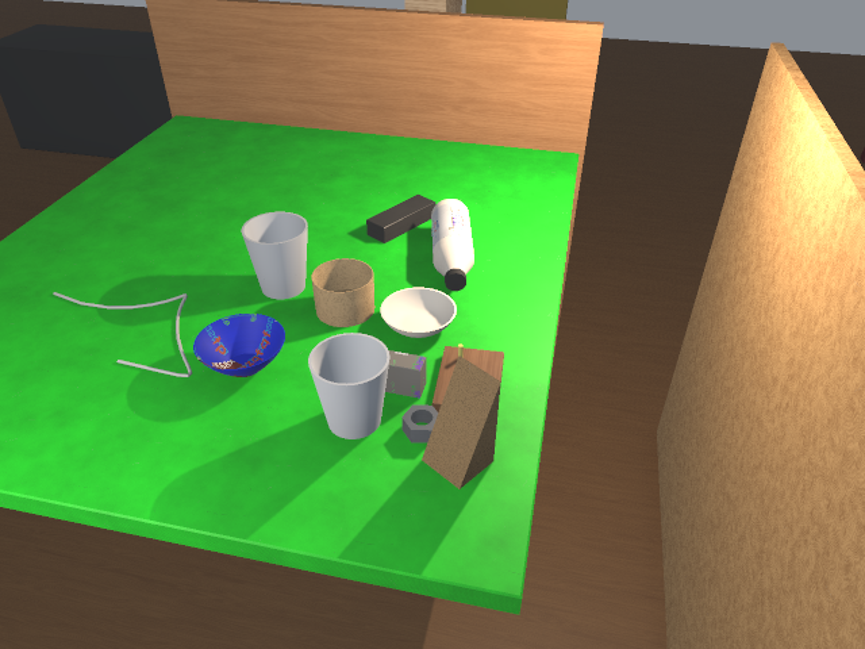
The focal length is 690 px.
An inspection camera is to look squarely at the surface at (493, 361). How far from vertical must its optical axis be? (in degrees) 0
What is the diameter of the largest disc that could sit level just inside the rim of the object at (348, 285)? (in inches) 3.1
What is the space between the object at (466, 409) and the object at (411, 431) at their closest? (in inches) 0.4
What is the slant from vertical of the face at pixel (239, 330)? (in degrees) 38
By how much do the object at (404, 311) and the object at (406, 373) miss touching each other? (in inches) 2.3
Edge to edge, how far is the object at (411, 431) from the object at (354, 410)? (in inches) 0.9
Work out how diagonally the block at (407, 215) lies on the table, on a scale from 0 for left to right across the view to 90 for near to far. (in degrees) 48
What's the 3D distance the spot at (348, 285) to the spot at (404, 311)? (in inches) 3.8
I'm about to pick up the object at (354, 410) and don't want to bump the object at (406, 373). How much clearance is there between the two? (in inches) 0.6
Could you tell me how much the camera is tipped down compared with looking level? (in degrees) 38
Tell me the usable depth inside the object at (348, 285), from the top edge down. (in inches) 2.0
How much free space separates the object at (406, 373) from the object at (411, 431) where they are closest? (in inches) 1.2
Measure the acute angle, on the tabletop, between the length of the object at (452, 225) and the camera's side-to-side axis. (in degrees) 89
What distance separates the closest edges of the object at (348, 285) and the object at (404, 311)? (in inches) 0.7
